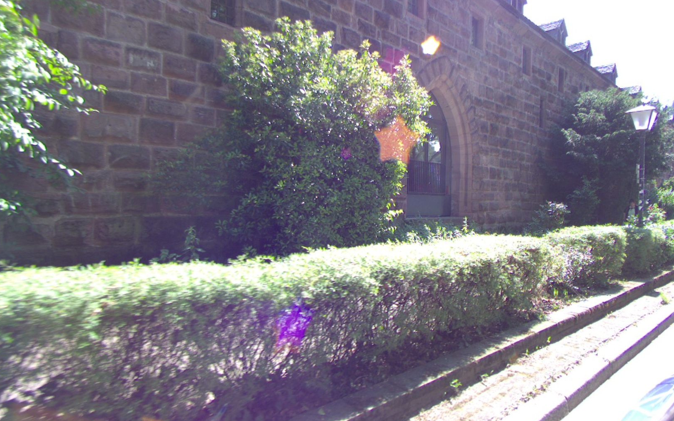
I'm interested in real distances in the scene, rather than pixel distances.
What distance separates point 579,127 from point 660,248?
1448 centimetres

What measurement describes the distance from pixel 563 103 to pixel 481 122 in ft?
27.9

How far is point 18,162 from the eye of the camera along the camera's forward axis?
5715 mm

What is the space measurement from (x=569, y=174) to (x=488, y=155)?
857cm

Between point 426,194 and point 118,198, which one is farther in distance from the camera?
point 426,194

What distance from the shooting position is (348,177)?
7.56 m

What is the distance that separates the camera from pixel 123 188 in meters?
6.78

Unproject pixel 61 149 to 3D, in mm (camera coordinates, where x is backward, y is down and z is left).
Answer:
(-6127, -903, 4271)

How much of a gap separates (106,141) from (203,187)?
1713mm

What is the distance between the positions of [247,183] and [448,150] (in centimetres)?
928

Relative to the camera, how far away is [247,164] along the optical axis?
26.9 feet

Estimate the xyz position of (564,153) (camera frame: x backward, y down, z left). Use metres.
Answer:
(-19.27, -2.48, -10.28)

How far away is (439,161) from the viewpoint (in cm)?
1586

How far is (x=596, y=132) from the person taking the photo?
17.8 metres

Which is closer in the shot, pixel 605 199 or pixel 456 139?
pixel 456 139

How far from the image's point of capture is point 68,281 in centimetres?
613

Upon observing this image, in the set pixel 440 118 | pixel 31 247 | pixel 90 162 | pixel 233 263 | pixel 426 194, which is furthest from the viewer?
pixel 440 118

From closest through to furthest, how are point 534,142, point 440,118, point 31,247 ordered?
point 31,247 → point 440,118 → point 534,142

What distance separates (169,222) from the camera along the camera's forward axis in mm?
7254

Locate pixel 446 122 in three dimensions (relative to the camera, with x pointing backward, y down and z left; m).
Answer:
(-14.77, -2.98, -3.85)

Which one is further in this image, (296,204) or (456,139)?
(456,139)

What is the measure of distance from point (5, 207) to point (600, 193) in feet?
70.3

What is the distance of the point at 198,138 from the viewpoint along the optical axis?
7.56 m
